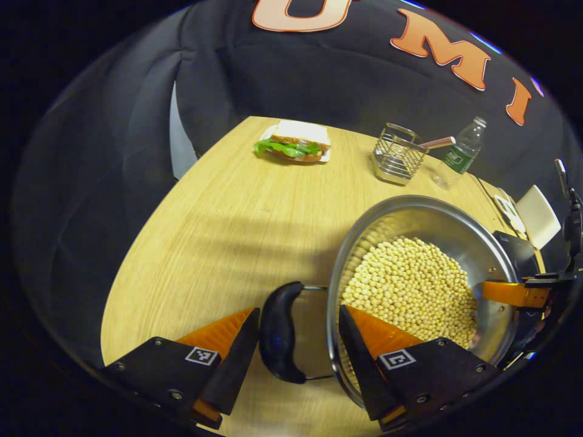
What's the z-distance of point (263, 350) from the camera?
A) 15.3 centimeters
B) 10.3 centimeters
B
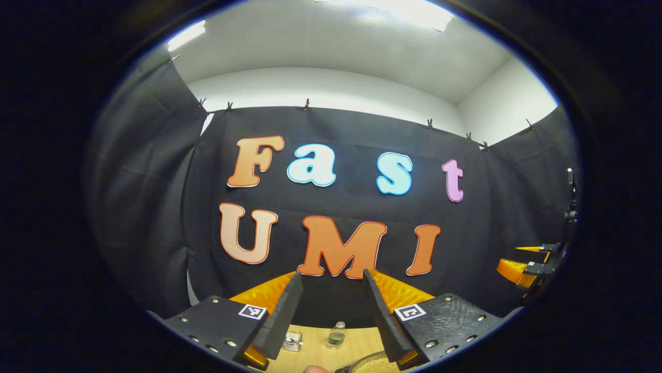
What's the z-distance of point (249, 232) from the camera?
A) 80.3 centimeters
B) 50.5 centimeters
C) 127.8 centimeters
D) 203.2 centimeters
B
